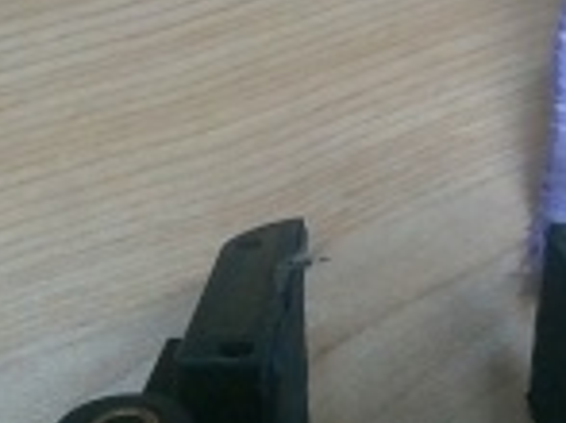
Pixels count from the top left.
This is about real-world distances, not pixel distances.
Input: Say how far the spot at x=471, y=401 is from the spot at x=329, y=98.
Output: 5.4 centimeters
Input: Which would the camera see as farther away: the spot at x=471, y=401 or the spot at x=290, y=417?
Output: the spot at x=471, y=401
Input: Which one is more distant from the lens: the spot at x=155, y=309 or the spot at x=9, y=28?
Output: the spot at x=9, y=28
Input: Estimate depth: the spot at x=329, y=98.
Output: 13.5 centimeters
